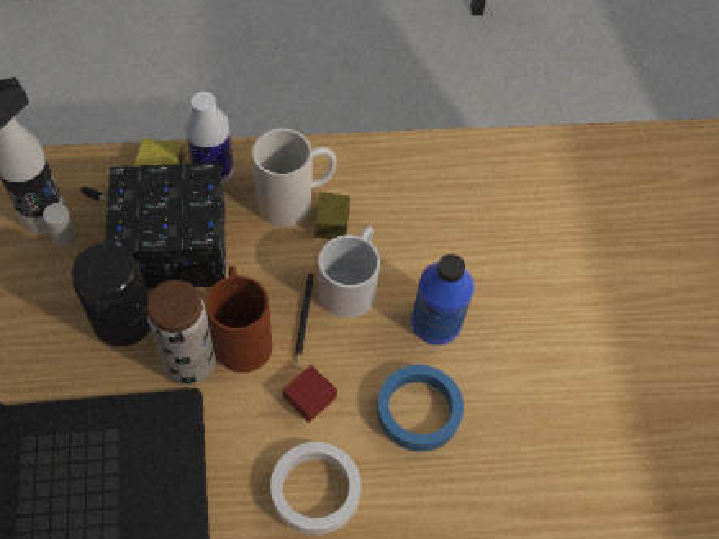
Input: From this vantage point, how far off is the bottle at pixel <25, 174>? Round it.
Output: 1.07 meters
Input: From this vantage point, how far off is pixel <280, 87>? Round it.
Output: 2.46 meters
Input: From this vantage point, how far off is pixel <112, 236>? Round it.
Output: 1.07 meters
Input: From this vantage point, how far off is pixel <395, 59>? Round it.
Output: 2.53 meters
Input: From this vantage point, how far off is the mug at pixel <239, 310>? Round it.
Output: 1.09 meters
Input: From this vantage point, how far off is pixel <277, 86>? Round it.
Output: 2.46 meters
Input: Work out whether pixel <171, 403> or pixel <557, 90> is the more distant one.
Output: pixel <557, 90>
